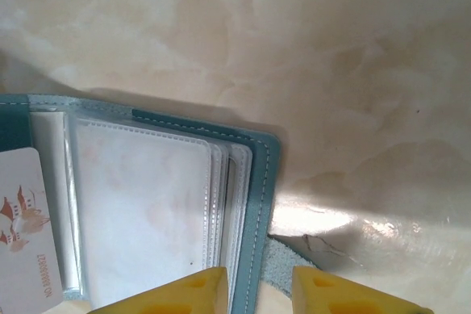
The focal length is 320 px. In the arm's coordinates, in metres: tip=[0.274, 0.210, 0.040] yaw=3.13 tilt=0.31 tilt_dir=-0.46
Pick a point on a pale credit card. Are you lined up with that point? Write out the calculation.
Pale credit card: pixel (18, 186)
Where the gripper would land: (282, 228)
Offset right in the image ≈ -0.100 m
Offset up in the image ≈ 0.015 m
Image right, in the arm's axes = (cos(yaw), sin(yaw)) = (cos(3.13), sin(3.13)) = (-1.000, 0.012)
Image up, in the arm's axes = (-sin(yaw), cos(yaw)) = (-0.012, -1.000)
Move = offset right × image right + offset up × image up = -0.100 × (-1.000, 0.012) + 0.015 × (-0.012, -1.000) = (0.100, -0.016) m
Goal = tip + move = (0.274, 0.210) + (0.100, -0.016) = (0.374, 0.194) m
Distance to move = √(0.100² + (-0.016)²) = 0.101 m
Lined up (within 0.02 m)? 0.101 ≥ 0.02, so no
